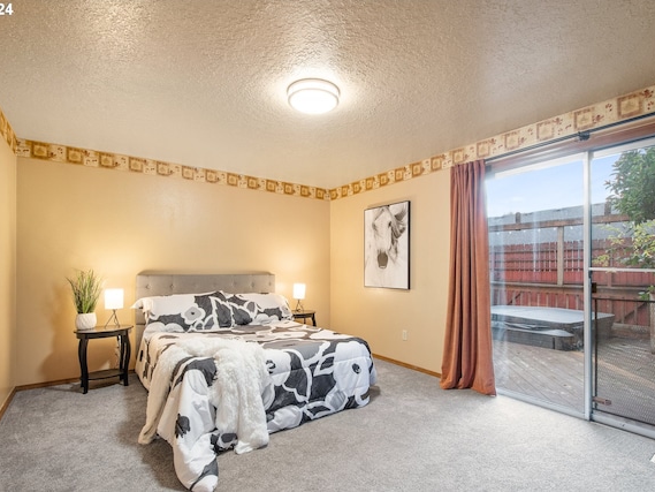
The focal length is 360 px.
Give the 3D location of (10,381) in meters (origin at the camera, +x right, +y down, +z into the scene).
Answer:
(-2.84, 1.22, 3.29)

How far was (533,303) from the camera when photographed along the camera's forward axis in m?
3.32

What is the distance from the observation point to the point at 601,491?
76.5 inches

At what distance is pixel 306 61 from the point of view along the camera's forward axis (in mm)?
2220

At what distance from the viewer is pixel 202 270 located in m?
4.58

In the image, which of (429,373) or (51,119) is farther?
(429,373)

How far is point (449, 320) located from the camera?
3705 millimetres

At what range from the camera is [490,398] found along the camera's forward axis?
131 inches

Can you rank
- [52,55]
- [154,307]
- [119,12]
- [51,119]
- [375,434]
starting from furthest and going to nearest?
[154,307] > [51,119] > [375,434] > [52,55] > [119,12]

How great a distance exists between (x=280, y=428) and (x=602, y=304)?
2.66 meters

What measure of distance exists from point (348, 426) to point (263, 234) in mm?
2972

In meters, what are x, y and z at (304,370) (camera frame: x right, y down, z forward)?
(-0.18, 0.98, 2.86)

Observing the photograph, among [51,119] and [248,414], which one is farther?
[51,119]

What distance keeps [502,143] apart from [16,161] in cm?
467

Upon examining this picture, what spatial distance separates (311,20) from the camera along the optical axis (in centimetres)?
184

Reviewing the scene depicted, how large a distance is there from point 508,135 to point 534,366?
7.18ft

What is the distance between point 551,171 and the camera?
3.22 meters

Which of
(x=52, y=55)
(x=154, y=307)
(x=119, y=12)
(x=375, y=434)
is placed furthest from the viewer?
(x=154, y=307)

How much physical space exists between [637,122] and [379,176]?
8.84 ft

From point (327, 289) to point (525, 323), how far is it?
2890mm

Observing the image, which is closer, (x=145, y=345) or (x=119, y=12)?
(x=119, y=12)

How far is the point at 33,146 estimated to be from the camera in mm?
3626

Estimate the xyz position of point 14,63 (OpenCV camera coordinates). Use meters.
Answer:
(-1.92, -1.11, 2.24)
